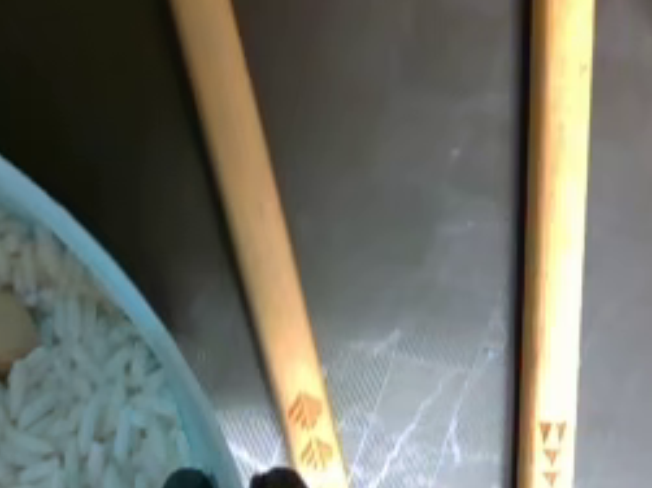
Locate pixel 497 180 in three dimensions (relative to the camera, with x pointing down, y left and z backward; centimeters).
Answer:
(-0.9, -2.4, -12.3)

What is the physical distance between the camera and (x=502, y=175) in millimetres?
123

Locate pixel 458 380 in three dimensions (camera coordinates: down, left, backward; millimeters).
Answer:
(20, -19, -130)

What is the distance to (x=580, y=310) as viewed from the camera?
0.131 meters

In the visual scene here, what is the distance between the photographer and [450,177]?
0.400 ft

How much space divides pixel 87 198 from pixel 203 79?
23 mm

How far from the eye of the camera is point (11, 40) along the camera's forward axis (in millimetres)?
105

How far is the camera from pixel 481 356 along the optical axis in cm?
13.0

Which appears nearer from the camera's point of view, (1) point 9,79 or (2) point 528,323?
(1) point 9,79

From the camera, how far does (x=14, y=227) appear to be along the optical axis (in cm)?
10.1

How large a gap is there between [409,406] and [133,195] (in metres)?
0.052

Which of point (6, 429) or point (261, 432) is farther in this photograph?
point (261, 432)

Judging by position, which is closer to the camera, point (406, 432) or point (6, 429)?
point (6, 429)

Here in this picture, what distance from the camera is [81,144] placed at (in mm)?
110

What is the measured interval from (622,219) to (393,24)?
45 mm

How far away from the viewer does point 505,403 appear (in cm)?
13.3

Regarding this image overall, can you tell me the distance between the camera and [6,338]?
10.3 centimetres

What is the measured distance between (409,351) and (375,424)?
1.2cm

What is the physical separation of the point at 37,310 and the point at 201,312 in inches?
0.97

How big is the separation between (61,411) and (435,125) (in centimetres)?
6.3

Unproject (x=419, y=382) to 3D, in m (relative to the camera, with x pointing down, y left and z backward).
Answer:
(0.021, -0.013, -0.129)
